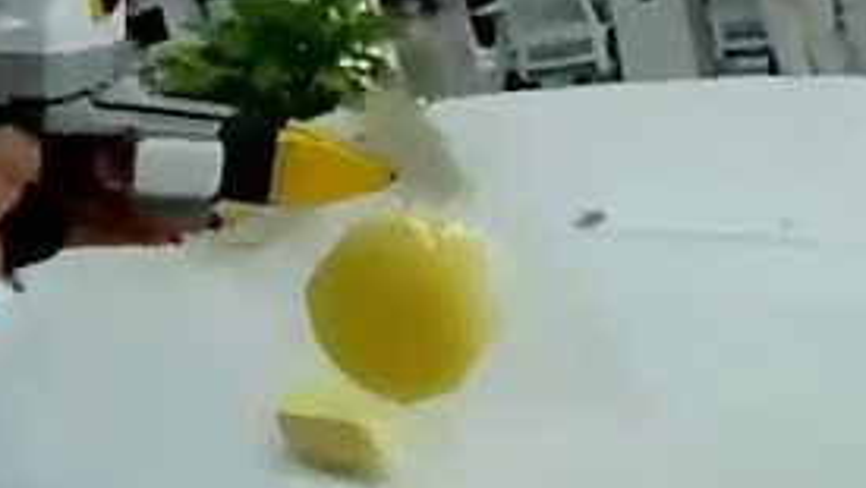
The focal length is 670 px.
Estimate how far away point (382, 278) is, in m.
0.26
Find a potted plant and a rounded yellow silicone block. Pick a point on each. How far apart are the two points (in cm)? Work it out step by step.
Potted plant: pixel (284, 58), depth ≈ 86.4 cm
Rounded yellow silicone block: pixel (398, 294), depth ≈ 26.0 cm
Offset across the image ≈ 33.5 cm
Depth offset = 86.4 - 26.0 = 60.4 cm
Total distance = √(offset across the image² + depth offset²) = √(33.5² + 60.4²) = 69.1 cm
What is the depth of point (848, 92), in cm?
77.7
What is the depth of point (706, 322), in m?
0.45
